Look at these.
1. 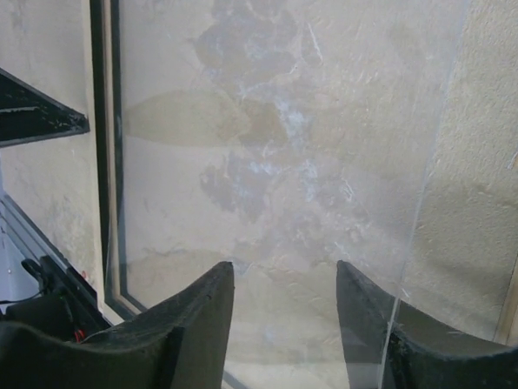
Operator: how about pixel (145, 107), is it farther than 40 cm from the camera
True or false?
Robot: false
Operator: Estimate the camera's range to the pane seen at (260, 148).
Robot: roughly 21.3 cm
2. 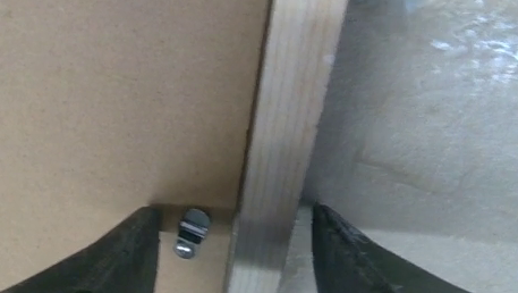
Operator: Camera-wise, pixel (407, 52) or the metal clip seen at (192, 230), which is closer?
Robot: pixel (407, 52)
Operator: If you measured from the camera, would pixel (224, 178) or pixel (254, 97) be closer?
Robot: pixel (254, 97)
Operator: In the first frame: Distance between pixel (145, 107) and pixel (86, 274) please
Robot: roughly 24.2 cm
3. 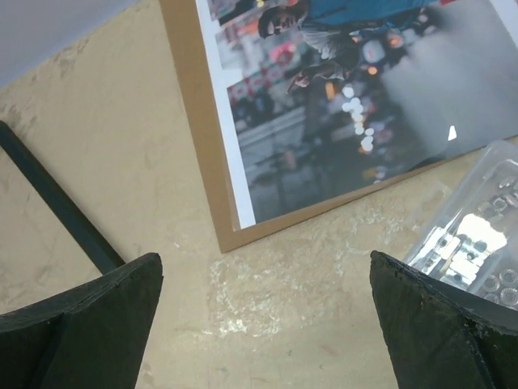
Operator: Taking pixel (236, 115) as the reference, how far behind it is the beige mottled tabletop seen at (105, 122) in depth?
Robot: roughly 9.5 cm
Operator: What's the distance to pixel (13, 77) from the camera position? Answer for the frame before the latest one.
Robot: roughly 14.0 cm
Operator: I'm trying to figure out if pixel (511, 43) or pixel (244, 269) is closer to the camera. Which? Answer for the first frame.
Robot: pixel (511, 43)
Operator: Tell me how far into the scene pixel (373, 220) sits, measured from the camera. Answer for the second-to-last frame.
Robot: roughly 15.1 cm
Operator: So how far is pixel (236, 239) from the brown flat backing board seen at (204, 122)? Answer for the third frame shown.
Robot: roughly 14.6 cm
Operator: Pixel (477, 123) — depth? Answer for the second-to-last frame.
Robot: roughly 12.9 cm
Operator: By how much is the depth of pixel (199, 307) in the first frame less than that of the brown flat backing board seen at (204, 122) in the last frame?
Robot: 31.8 cm
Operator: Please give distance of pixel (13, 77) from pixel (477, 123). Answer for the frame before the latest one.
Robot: roughly 12.9 cm
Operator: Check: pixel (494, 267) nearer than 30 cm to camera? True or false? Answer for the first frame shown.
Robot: true
